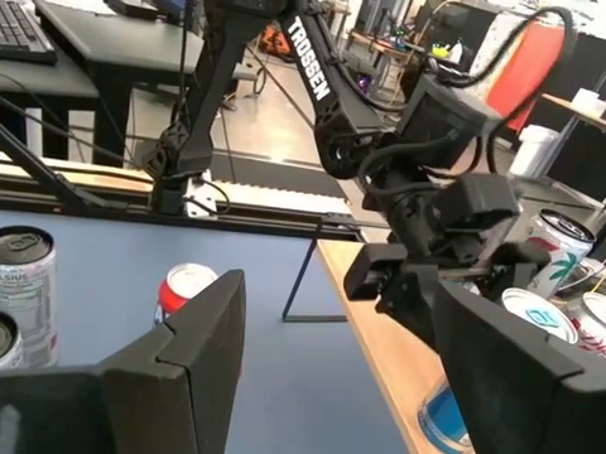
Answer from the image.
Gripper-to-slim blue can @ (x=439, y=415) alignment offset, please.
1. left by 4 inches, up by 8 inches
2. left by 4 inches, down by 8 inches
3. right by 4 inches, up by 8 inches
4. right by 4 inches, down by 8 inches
4
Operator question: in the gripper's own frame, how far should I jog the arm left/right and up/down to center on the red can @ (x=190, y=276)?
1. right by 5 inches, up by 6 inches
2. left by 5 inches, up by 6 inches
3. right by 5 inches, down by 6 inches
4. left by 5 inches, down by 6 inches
4
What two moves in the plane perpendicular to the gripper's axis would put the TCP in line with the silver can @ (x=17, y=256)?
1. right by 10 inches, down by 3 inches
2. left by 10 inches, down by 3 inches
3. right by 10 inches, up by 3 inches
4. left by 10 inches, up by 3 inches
2
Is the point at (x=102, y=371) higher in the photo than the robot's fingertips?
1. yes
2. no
2
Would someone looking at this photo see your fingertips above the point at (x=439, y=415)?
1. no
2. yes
2
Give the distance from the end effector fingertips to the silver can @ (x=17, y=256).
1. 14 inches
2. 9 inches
1
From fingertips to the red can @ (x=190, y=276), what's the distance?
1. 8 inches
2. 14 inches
2
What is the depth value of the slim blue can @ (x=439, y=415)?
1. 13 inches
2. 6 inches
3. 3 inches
1
